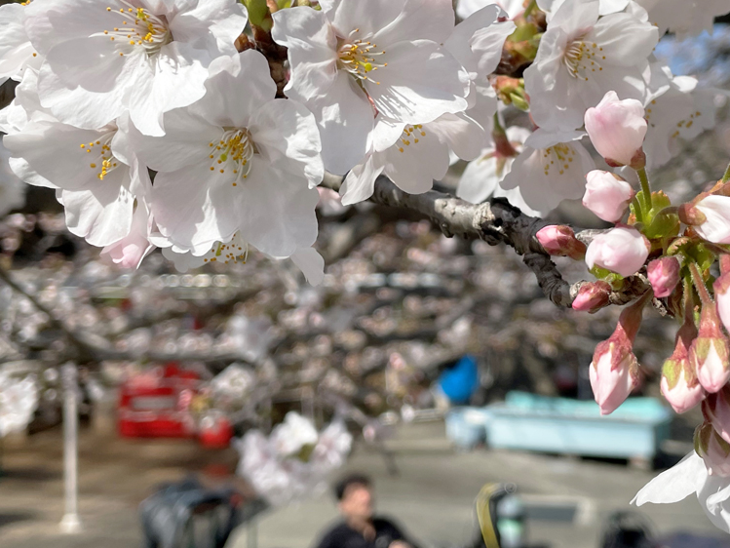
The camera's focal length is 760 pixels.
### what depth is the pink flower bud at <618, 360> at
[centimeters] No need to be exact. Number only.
15

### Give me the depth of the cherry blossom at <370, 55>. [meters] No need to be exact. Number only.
0.15

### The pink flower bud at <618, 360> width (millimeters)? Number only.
9

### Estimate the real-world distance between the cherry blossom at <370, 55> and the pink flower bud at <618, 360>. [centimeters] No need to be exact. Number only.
8

